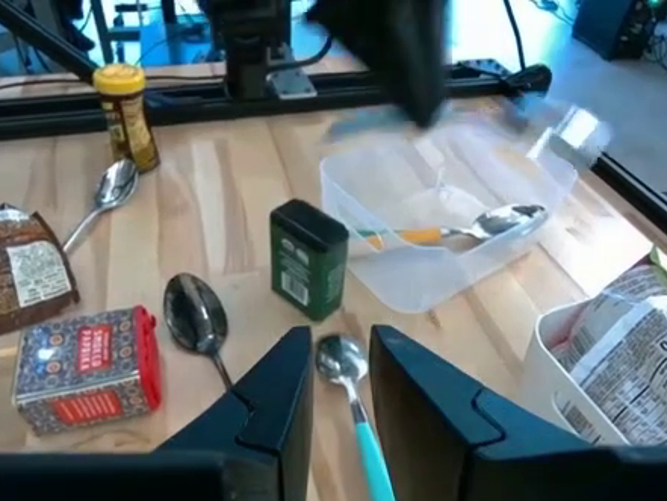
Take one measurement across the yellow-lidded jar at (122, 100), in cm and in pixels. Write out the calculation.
Real size ≈ 9.6 cm
Edges: (116, 63), (133, 160)
Size in the image = √((133 − 116)² + (160 − 63)²) = 98 px
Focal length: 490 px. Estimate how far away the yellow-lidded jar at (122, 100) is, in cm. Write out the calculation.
Distance = focal length × real size ÷ size in the image = 490 × 9.6 ÷ 98 = 48.0 cm
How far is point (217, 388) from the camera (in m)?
0.352
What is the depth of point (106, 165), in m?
0.554
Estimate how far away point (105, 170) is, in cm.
54.6
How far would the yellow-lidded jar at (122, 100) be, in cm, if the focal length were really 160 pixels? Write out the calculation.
Distance = focal length × real size ÷ size in the image = 160 × 9.6 ÷ 98 = 15.7 cm
